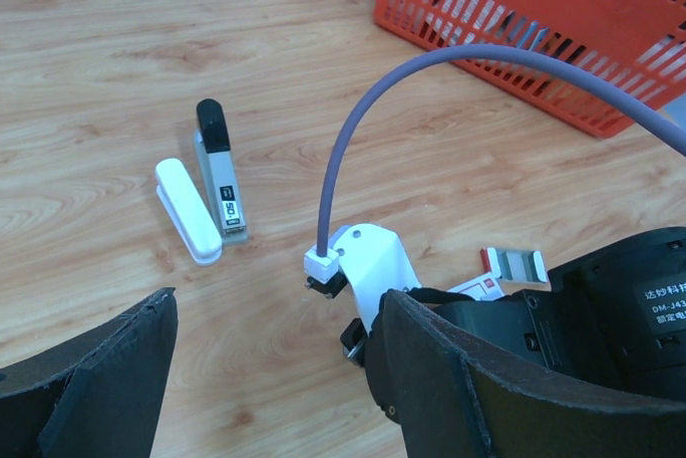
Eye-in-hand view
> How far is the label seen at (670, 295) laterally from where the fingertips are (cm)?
14.8 centimetres right to line up with the label seen at (670, 295).
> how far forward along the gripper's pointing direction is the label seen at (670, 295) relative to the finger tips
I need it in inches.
Something like 0.3 inches.
